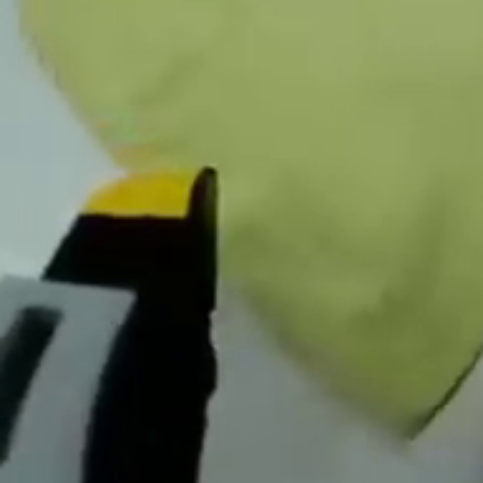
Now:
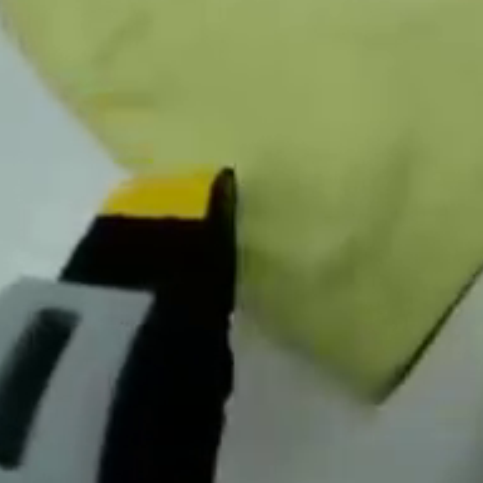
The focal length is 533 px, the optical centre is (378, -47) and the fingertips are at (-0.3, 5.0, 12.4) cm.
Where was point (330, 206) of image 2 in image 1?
[366, 253]
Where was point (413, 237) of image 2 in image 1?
[450, 287]
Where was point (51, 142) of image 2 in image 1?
[90, 183]
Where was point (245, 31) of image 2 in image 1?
[284, 81]
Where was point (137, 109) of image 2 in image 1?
[178, 155]
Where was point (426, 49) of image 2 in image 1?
[459, 102]
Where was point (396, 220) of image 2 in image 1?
[429, 267]
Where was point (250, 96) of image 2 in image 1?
[288, 144]
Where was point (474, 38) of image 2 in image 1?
out of view
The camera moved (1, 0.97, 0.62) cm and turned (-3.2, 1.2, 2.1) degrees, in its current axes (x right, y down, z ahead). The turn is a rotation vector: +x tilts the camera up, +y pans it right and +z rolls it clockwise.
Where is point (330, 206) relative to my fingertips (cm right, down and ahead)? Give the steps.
Match in image 1: (366, 253)
Lens distortion: too large to triangulate
Depth by eye ≈ 13.5 cm
Right of the camera ≈ -1.3 cm
Down from the camera ≈ 7.0 cm
From the fingertips = (right, down, depth) - fingertips = (-1.3, 7.0, 13.5) - (-0.3, 5.0, 12.4) = (-1.0, 2.0, 1.1) cm
Between the fingers? no
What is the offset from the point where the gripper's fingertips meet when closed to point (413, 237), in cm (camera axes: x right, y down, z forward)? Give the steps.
Match in image 1: (450, 287)
Lens distortion: too large to triangulate
Depth by eye ≈ 13.2 cm
Right of the camera ≈ 1.0 cm
Down from the camera ≈ 7.8 cm
From the fingertips = (right, down, depth) - fingertips = (1.0, 7.8, 13.2) - (-0.3, 5.0, 12.4) = (1.3, 2.8, 0.8) cm
Between the fingers? no
